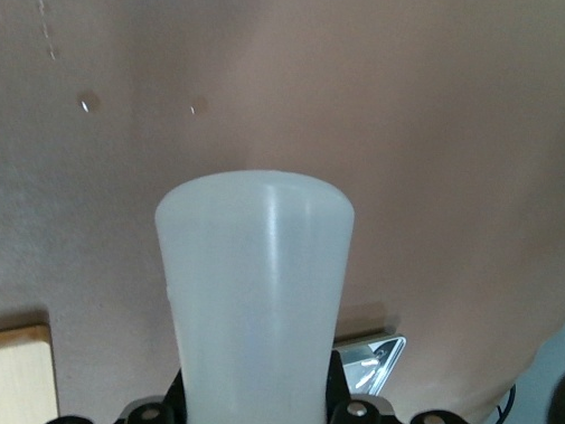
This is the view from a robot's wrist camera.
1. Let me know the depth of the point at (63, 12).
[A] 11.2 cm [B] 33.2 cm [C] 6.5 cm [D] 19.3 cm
[D] 19.3 cm
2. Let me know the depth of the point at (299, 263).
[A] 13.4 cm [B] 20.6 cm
[A] 13.4 cm
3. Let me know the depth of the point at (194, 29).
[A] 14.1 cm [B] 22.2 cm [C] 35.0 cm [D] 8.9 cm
[B] 22.2 cm
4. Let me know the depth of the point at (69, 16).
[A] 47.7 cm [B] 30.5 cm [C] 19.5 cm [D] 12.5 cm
[C] 19.5 cm
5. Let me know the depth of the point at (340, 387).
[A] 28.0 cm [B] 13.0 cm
[B] 13.0 cm
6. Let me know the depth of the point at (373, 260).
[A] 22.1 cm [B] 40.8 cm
[B] 40.8 cm
